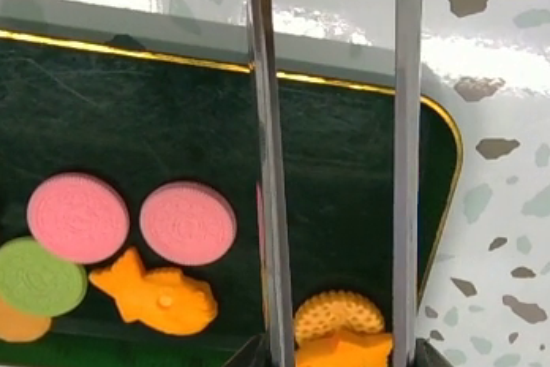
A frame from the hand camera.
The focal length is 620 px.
Query: Tell me if the orange fish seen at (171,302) is up or down from the pink cookie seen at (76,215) in this photo.
Result: down
Query: The orange fish: which way does the green round have to move to get there, right or left?
Result: right
Query: Which direction, right or left, gets the orange fish over to the pink cookie?
Result: left
Query: Given a 7 centimeters finger opening, is the pink cookie narrow enough? Write 1 for yes and 0 for no.
Result: 1
Query: Looking from the pink cookie in the image, is the green round up or down?
Result: down
